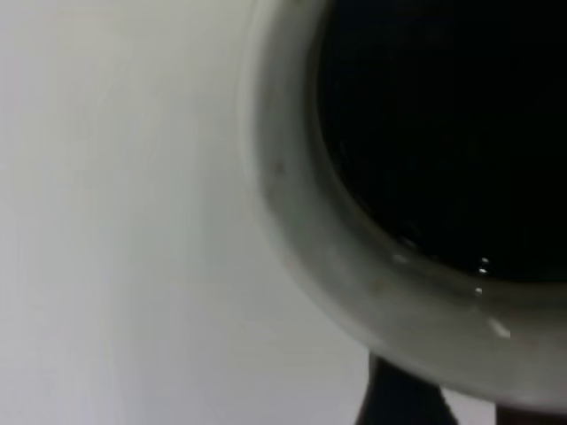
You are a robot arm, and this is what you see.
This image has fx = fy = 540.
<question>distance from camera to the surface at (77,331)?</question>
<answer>About 252 millimetres</answer>
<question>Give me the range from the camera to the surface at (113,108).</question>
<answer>About 208 millimetres</answer>
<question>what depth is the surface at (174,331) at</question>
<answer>About 231 millimetres</answer>
